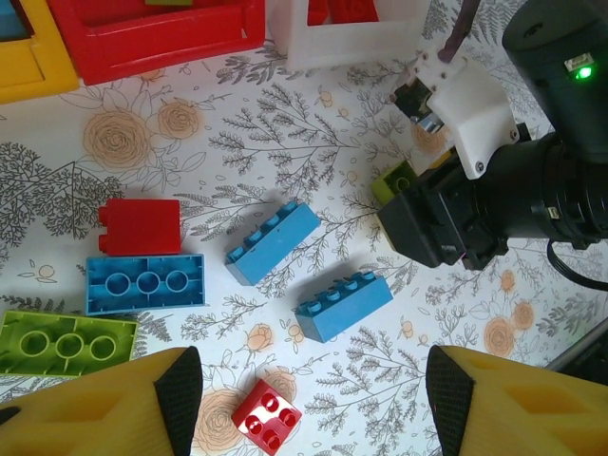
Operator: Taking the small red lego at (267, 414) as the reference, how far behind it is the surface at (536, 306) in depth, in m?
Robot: Roughly 0.139 meters
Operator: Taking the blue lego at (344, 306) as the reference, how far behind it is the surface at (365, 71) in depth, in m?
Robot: Roughly 0.074 meters
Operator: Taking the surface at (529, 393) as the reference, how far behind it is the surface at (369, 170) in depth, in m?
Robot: Roughly 0.243 meters
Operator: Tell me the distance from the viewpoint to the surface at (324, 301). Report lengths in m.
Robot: Roughly 0.258 meters
